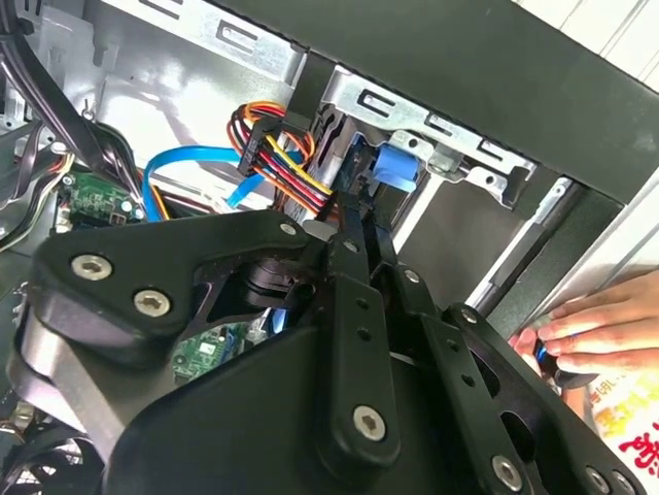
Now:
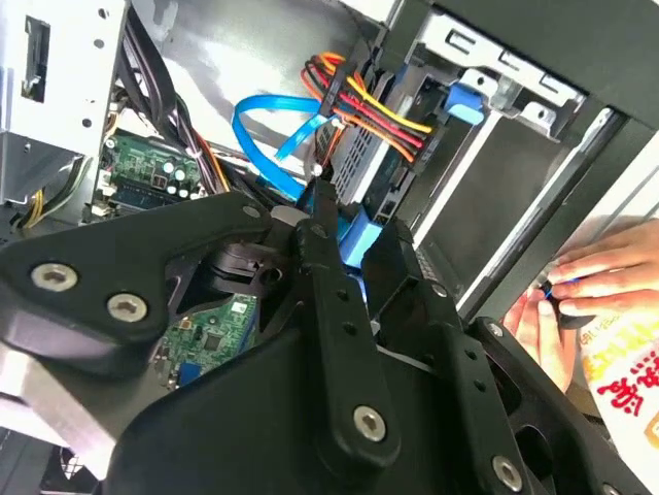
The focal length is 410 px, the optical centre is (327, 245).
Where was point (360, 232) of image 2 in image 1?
hidden
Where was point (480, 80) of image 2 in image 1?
[412, 142]
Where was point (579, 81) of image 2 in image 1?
[524, 149]
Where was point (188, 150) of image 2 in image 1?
[132, 194]
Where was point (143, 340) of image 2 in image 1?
on the gripper
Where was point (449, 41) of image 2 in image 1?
[362, 103]
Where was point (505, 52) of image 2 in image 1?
[431, 115]
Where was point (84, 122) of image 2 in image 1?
out of view
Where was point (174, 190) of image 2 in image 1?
hidden
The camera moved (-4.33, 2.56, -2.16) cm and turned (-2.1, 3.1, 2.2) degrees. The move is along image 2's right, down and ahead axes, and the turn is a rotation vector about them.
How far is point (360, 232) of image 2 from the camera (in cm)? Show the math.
In image 1: hidden, so can't triangulate
Depth by eye ≈ 20.9 cm
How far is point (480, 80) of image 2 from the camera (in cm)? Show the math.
In image 1: (412, 142)
Lens distortion: small
Corrected for the turn = (412, 142) rotated by (2.1, -3.1, -2.2) degrees = (386, 124)
Disparity in x = 386 - 480 = -94 px
Pixels from centre = 386 - 327 = 59 px
Depth = (focal length × move right - pixels from centre × move ahead) / disparity = (410 × (-4.33) - 59 × (-2.16)) / (-94) = (-1775.3 - (-127.44)) / (-94) = -1647.86 / (-94) = 17.5 cm
